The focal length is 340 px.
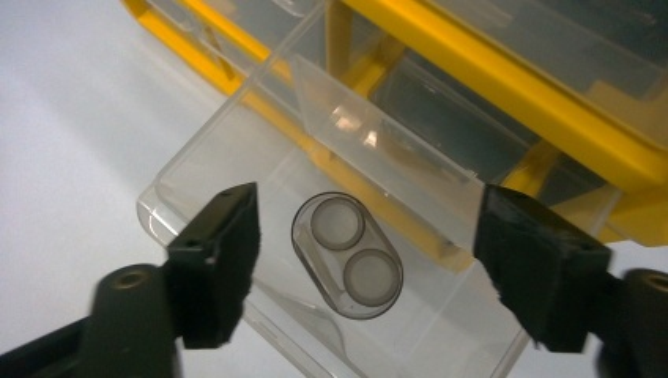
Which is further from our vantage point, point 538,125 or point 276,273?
point 276,273

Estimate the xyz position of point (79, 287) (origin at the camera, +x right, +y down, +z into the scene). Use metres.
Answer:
(-0.216, 0.084, 0.289)

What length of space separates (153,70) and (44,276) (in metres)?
0.215

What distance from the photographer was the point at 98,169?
0.319m

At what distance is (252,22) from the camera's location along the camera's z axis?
0.667ft

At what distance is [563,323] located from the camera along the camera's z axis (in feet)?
0.230

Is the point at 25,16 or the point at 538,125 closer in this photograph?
the point at 538,125

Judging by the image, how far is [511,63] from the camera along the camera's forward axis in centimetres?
10.2

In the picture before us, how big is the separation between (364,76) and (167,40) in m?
0.231

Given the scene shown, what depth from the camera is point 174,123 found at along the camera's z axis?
1.090 feet

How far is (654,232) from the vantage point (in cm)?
9.8

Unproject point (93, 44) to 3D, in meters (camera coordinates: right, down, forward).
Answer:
(-0.252, -0.151, 0.357)

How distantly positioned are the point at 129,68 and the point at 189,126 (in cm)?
9.6

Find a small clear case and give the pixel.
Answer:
(347, 255)

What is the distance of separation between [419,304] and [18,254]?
13.76 inches

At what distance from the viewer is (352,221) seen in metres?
0.172

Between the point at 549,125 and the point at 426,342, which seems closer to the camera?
the point at 549,125

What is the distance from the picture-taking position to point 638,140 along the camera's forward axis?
0.310 feet
